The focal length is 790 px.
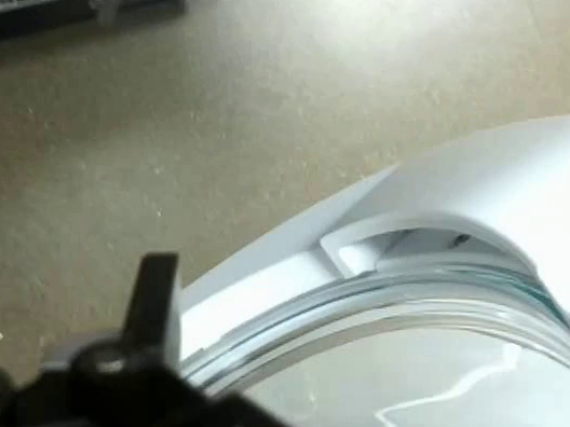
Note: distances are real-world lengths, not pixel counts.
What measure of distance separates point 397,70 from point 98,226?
1.324 feet

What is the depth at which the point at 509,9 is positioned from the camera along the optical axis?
1011mm

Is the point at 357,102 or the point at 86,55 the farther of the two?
the point at 357,102

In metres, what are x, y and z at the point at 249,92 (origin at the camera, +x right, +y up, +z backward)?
(-0.039, 0.133, -0.863)

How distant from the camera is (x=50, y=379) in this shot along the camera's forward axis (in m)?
0.12

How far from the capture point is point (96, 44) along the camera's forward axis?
0.79m

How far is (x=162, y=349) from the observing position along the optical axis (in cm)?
12.8

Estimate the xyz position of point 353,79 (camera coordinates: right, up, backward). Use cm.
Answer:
(7.9, 15.7, -92.4)

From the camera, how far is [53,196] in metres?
0.77

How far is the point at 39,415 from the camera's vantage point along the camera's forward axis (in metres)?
0.11

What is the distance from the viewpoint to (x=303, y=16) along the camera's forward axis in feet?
2.96

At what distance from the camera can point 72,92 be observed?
776 millimetres

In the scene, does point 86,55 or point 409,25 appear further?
point 409,25

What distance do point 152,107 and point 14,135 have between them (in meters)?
0.14

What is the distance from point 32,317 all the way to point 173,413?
2.338 ft

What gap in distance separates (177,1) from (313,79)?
0.18 meters

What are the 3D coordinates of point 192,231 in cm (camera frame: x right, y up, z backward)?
(-9.8, -1.9, -82.9)

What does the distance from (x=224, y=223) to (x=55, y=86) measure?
0.735 ft

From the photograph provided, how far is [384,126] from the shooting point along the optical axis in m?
0.94

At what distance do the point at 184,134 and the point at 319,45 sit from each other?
200 mm
